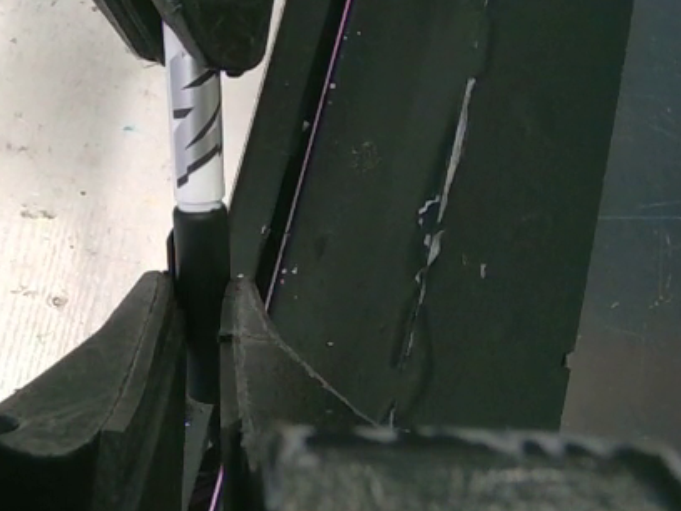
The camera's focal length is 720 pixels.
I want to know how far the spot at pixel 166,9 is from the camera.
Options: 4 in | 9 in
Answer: 4 in
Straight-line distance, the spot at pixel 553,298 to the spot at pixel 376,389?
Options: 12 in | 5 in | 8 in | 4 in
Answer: 4 in
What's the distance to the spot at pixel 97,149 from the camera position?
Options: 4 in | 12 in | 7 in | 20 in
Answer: 12 in
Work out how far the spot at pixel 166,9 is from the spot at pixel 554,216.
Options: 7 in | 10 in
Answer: 10 in
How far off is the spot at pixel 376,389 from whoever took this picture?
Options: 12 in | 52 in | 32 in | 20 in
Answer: 12 in
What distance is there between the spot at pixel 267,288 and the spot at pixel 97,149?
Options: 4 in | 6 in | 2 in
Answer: 4 in
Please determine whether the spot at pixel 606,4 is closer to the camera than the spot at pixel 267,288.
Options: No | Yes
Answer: No
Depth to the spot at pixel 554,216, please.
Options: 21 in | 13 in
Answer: 13 in
